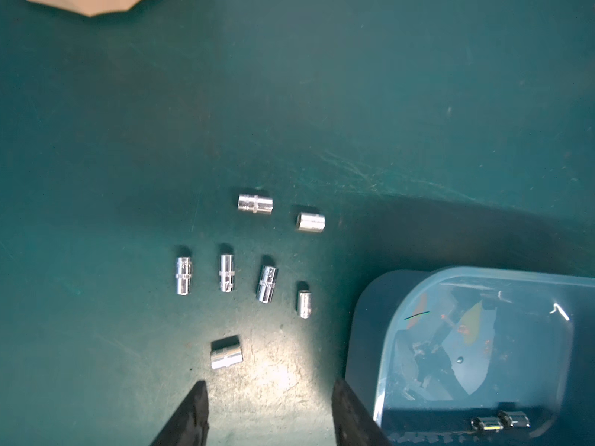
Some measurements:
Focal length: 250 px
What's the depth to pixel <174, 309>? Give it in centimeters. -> 17.6 cm
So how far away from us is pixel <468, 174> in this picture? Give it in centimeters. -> 23.5 cm
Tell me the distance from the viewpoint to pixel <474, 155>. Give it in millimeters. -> 236 mm
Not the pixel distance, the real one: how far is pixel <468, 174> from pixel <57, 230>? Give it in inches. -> 12.8 in
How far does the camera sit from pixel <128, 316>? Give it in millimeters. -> 168 mm
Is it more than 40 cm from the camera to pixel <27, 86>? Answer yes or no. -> no
